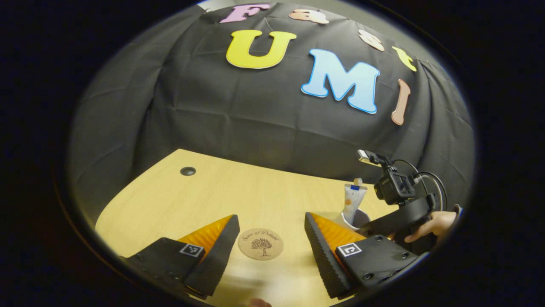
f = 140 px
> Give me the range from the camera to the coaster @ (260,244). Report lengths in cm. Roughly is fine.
Its depth is about 24 cm.
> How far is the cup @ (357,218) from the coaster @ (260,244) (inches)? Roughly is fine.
Just about 10 in.
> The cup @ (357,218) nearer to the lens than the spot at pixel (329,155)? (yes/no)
Yes
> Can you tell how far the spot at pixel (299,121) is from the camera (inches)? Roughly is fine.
It's roughly 25 in from the lens.
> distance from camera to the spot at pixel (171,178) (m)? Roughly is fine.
0.37 m or so.
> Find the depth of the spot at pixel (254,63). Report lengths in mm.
565 mm.
